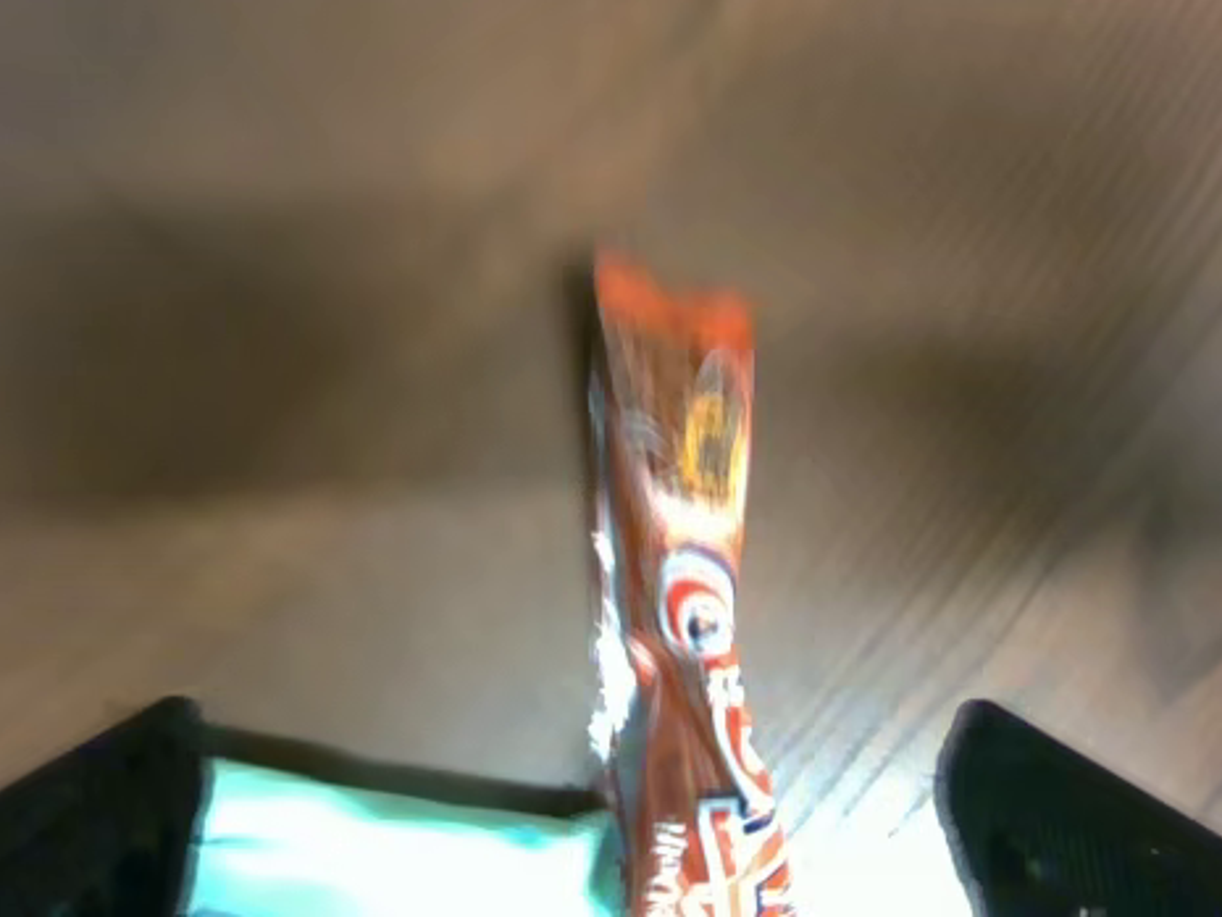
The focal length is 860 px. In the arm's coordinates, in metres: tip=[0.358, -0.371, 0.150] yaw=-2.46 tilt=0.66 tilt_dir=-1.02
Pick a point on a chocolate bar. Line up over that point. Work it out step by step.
Chocolate bar: at (681, 603)
Going straight down, the gripper lands at: (509, 666)
Offset right in the picture ≈ 0.050 m
Offset up in the picture ≈ 0.019 m
Picture right, in the arm's axes = (cos(yaw), sin(yaw)) = (cos(-2.46), sin(-2.46)) = (-0.777, -0.630)
Picture up, in the arm's axes = (-sin(yaw), cos(yaw)) = (0.630, -0.777)
Move = offset right · picture right + offset up · picture up = 0.050 · (-0.777, -0.630) + 0.019 · (0.630, -0.777) = (-0.027, -0.046) m
New position = tip + move = (0.358, -0.371) + (-0.027, -0.046) = (0.331, -0.417) m
Length of the move = √((-0.027)² + (-0.046)²) = 0.053 m
Lined up to begin with (within 0.02 m)? 0.053 ≥ 0.02, so no
